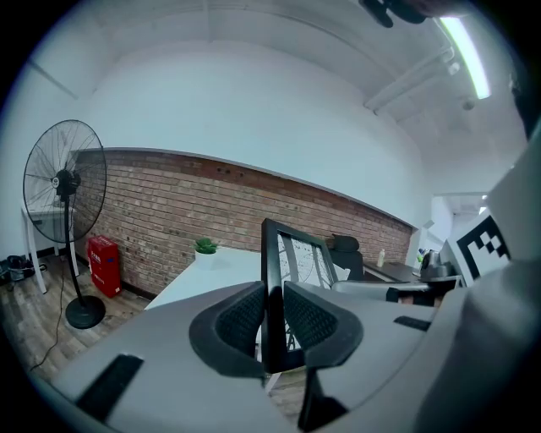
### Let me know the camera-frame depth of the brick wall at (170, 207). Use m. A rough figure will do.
0.93

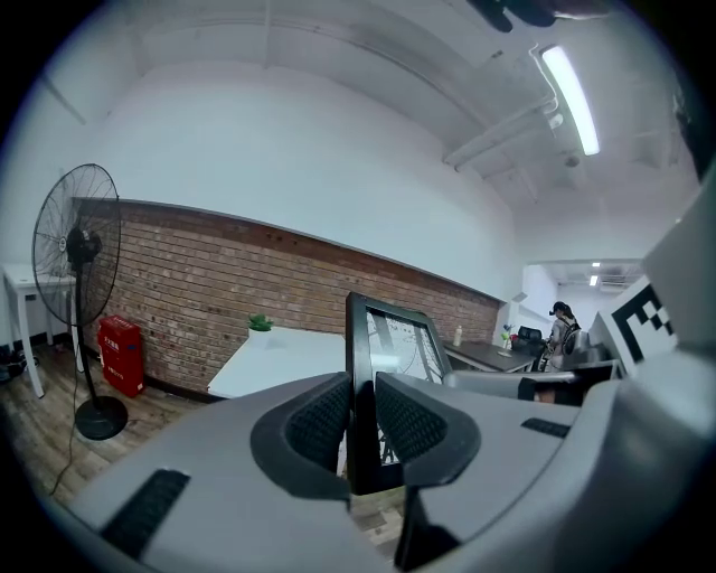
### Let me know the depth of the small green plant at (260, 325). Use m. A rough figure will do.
0.70

